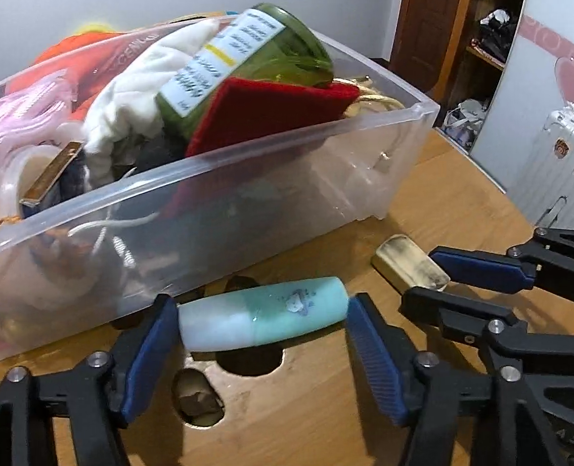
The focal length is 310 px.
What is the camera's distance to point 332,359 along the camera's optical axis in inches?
4.85

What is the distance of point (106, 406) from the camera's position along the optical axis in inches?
2.19

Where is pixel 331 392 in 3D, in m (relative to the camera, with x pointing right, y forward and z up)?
(0.019, 0.114, -0.067)

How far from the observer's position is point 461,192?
20.8 cm

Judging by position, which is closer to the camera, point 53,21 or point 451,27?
point 53,21

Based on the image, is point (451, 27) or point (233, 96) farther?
point (451, 27)

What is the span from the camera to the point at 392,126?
0.351 ft

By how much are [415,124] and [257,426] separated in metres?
0.14

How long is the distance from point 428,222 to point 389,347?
0.405ft

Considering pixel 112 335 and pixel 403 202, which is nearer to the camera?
pixel 112 335

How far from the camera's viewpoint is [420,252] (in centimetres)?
14.6

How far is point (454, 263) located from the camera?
13.9cm

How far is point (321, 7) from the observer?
1635mm

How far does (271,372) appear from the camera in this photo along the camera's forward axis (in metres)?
0.12

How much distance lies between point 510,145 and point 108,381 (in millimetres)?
1483

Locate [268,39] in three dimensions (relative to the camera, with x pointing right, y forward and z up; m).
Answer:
(-0.005, 0.077, 0.058)

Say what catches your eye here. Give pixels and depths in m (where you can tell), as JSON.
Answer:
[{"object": "mint-green tube", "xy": [264, 314], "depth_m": 0.112}, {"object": "green jar", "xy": [244, 55], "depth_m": 0.078}, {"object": "clear plastic bin", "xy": [215, 158]}, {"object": "bar", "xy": [408, 265], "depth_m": 0.142}, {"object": "wooden table", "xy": [264, 455], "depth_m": 0.095}]

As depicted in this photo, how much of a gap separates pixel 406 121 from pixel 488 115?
4.564 ft
